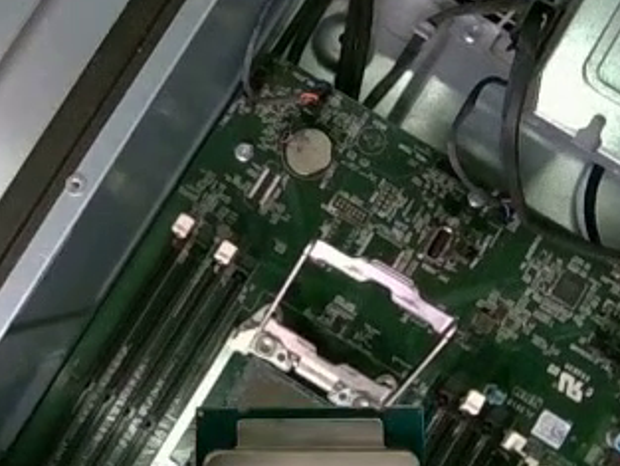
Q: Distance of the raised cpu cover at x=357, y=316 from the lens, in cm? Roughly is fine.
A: About 34 centimeters.
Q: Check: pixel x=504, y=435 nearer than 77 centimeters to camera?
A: Yes
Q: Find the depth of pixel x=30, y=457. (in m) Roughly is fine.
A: Somewhere near 0.33 meters.
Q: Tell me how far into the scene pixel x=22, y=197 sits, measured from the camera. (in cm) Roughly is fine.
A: About 18 centimeters from the camera.
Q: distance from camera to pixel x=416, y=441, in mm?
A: Depth: 158 millimeters.
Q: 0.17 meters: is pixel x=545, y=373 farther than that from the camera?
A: Yes
